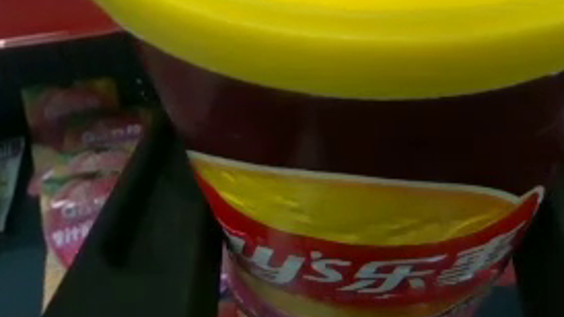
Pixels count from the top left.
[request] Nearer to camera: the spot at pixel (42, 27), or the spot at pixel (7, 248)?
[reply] The spot at pixel (42, 27)
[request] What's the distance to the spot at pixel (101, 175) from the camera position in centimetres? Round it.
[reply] 73 centimeters
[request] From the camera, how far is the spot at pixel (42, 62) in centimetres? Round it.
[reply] 78 centimeters
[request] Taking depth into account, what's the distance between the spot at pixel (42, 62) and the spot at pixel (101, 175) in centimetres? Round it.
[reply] 16 centimeters
